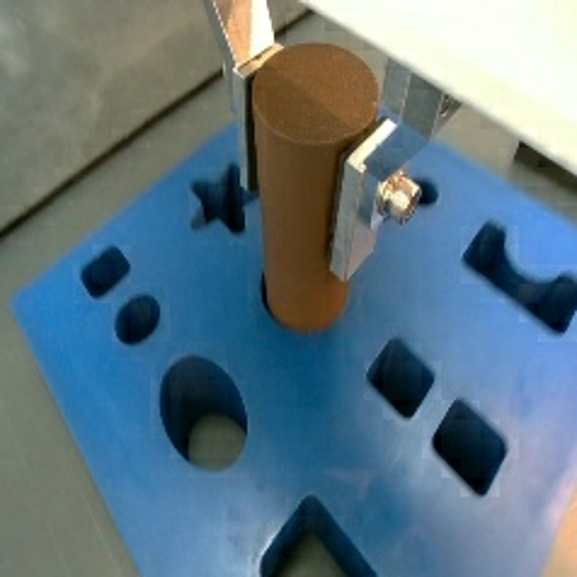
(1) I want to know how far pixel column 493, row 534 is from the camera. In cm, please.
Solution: 13.6
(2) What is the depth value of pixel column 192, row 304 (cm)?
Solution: 18.8
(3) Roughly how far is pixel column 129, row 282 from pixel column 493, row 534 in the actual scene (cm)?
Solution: 18.0
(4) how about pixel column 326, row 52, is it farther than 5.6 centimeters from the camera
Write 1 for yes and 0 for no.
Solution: 1
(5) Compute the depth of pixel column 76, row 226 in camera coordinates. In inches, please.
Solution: 11.3
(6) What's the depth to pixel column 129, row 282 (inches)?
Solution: 7.7
